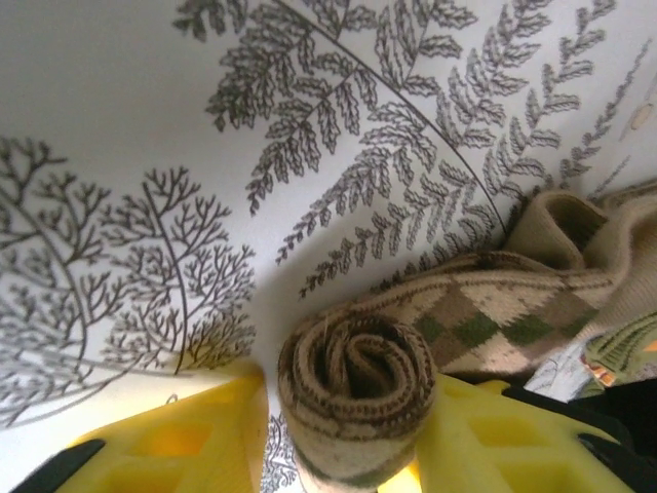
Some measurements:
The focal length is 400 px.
Tell me how far into the scene the tan-and-brown argyle sock near (353,361) sits, measured from the camera. (Unit: centimetres) Roughly is fine.
Answer:
8 cm
What's the depth of the spot at pixel (260,475) in this frame, in centimetres? Roughly is fine.
Answer:
9 cm
How much deeper does the spot at pixel (441,197) sit in the image than the spot at pixel (49,93), in centimetres? Roughly is fine.
Answer:
5 cm
Depth comparison between the spot at pixel (434,303) and the spot at pixel (570,444): which is farther?
Answer:
the spot at pixel (434,303)
For the log: distance between the spot at pixel (570,444) and the tan-and-brown argyle sock near (353,361), in centimetres? Roughly is fine.
Answer:
4 cm
what is distance of the spot at pixel (498,33) to the camera
(Unit: centimetres) Roughly is fine.
Answer:
7 cm
Estimate the distance from the camera to the spot at pixel (451,372). (Unit: centimetres) Roughly is fine.
Answer:
12 cm
